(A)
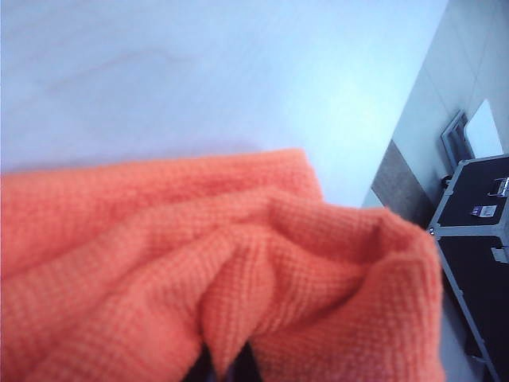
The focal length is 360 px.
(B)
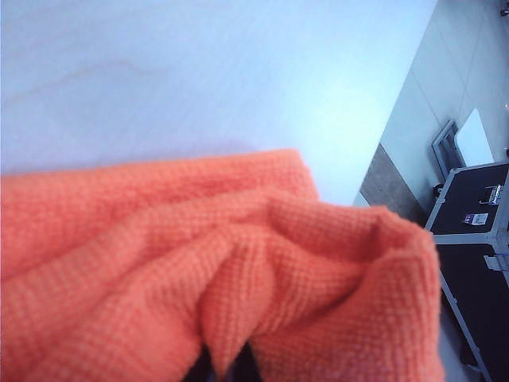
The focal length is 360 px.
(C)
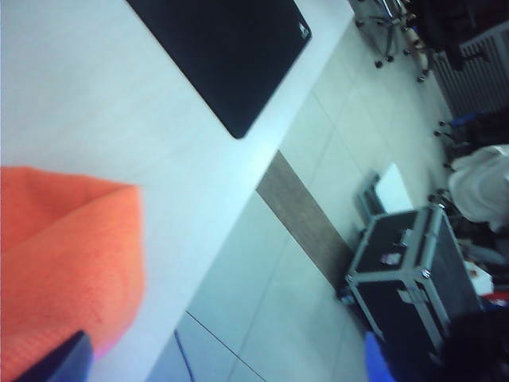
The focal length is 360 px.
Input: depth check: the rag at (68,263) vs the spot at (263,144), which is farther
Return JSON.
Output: {"value": "spot at (263,144)"}
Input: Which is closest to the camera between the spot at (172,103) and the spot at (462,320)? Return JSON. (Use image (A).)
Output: {"value": "spot at (172,103)"}
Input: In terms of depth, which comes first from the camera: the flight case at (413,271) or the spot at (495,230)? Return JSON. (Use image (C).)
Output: {"value": "flight case at (413,271)"}
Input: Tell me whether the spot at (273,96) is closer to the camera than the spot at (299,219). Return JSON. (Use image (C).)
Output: {"value": true}
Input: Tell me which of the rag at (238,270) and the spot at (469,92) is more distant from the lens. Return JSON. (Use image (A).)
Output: {"value": "spot at (469,92)"}
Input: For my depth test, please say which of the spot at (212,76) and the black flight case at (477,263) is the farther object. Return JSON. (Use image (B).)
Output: {"value": "black flight case at (477,263)"}
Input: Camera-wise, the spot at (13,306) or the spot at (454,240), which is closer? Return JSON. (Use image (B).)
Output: {"value": "spot at (13,306)"}
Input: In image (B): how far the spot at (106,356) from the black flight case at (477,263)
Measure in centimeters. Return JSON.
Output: {"value_cm": 179.8}
